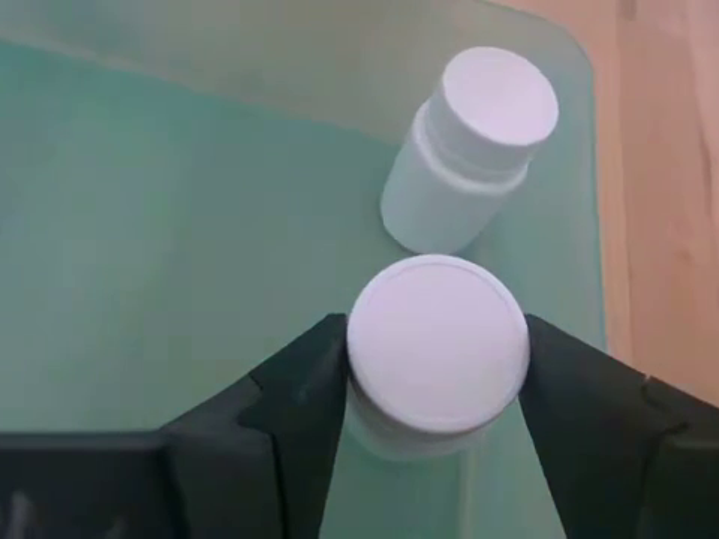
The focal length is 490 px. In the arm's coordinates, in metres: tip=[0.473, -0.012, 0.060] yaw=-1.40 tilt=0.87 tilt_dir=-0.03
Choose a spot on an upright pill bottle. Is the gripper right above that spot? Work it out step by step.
Upright pill bottle: at (438, 352)
Going straight down, the gripper lands at: (430, 356)
Gap right in the image ≈ -0.003 m
Gap up in the image ≈ -0.004 m
Image right, in the arm's axes = (cos(yaw), sin(yaw)) = (cos(-1.40), sin(-1.40)) = (0.170, -0.985)
Image up, in the arm's axes = (-sin(yaw), cos(yaw)) = (0.985, 0.170)
Move = gap right × image right + gap up × image up = -0.003 × (0.170, -0.985) + (-0.004) × (0.985, 0.170) = (-0.004, 0.002) m
Goal = tip + move = (0.473, -0.012) + (-0.004, 0.002) = (0.469, -0.010) m
Distance to move = √((-0.004)² + 0.002²) = 0.004 m
Lined up (within 0.02 m)? 0.004 < 0.02, so yes
